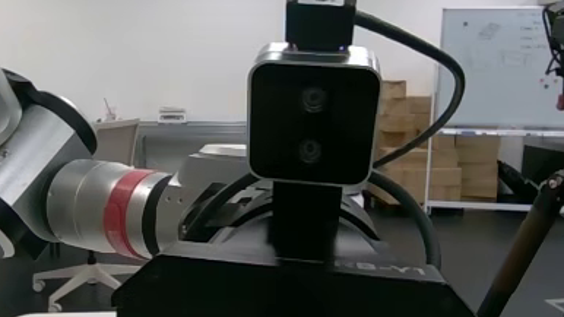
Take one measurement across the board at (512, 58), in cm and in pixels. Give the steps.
Actual size ≈ 92.0 cm
Endpoints: (510, 8), (515, 128)
Size in the image = √((515 - 510)² + (128 - 8)²) = 120 px
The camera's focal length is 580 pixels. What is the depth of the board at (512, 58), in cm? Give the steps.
Depth = focal length · actual size / size in the image = 580 · 92.0 / 120 = 444.7 cm
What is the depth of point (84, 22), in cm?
485.2
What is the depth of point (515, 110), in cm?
449.4
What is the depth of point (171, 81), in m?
4.920
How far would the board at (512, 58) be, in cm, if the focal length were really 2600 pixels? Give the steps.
Depth = focal length · actual size / size in the image = 2600 · 92.0 / 120 = 1993.3 cm
